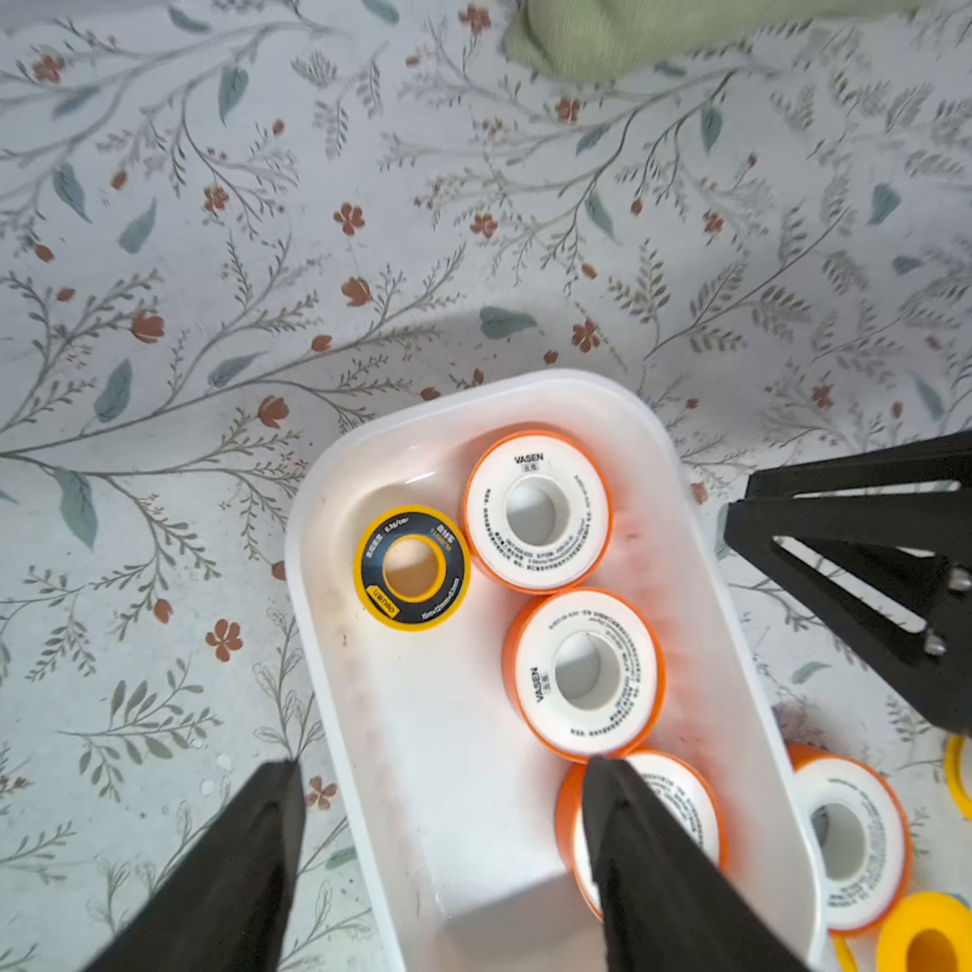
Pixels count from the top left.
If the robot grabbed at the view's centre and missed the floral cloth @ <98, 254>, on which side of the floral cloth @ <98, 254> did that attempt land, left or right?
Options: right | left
right
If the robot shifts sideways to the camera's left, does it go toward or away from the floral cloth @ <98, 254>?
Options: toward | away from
toward
